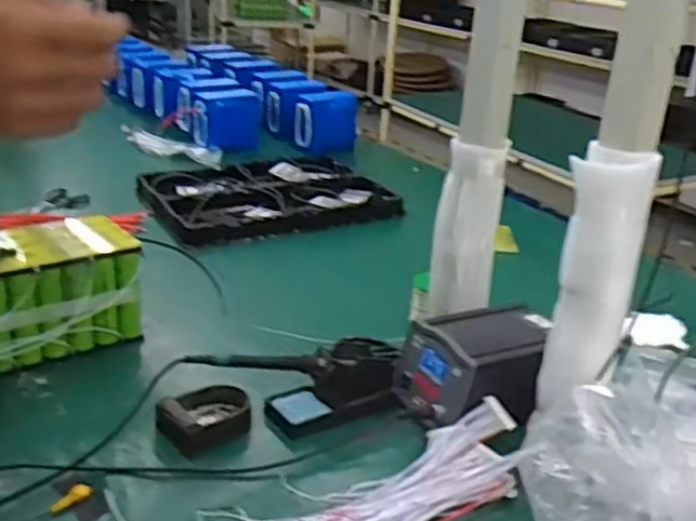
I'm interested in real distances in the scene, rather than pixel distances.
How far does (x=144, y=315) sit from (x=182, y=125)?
0.92m

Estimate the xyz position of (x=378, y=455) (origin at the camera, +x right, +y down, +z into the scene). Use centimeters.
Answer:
(3.3, 21.4, 85.0)

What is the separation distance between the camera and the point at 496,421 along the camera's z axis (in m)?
0.84

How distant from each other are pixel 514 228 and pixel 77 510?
989mm

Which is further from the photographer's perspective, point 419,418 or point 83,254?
point 83,254

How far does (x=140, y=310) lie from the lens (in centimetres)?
106.3

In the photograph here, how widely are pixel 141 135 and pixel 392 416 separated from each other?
130.2 centimetres

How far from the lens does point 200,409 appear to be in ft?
2.97

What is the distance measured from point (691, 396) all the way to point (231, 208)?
90.2 centimetres

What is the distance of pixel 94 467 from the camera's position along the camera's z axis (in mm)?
790

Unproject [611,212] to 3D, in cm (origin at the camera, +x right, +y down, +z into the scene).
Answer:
(25.4, -4.7, 74.8)

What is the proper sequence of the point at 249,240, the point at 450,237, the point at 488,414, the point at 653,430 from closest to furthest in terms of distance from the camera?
the point at 653,430 < the point at 488,414 < the point at 450,237 < the point at 249,240

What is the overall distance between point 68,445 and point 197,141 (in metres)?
1.09

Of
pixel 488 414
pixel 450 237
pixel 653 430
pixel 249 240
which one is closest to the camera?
pixel 653 430

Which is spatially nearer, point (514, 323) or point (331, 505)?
point (331, 505)

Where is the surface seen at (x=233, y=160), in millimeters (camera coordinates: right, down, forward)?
(-269, -235, 1819)

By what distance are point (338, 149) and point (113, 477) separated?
1262 mm

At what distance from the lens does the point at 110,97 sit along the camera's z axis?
2171 mm

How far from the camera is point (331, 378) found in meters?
0.93

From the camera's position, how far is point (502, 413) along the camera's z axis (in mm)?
845

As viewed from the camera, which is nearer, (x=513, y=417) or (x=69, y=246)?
(x=513, y=417)

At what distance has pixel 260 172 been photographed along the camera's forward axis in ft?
5.55

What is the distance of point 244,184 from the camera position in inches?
63.65
